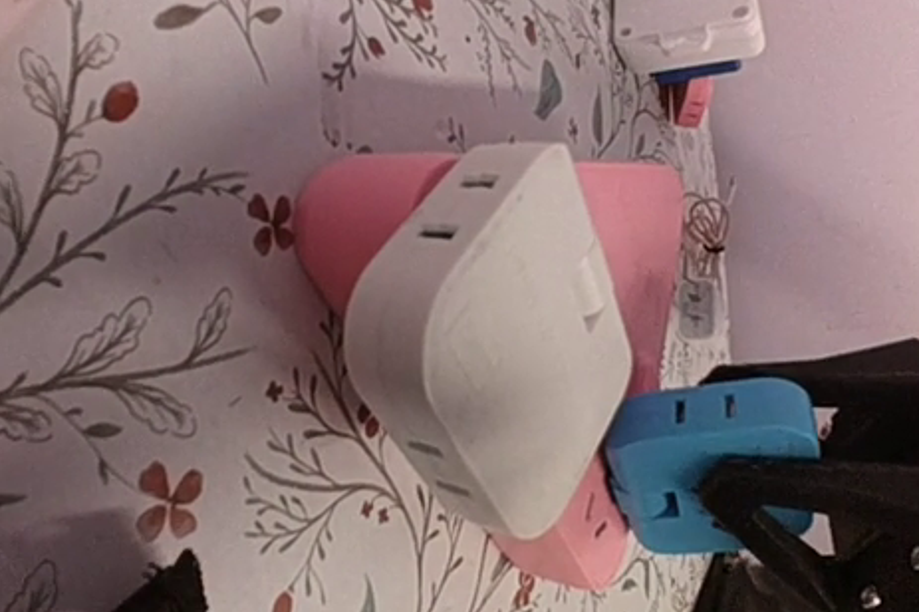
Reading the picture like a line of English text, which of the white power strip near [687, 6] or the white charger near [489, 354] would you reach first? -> the white charger
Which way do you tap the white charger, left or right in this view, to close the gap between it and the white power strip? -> right
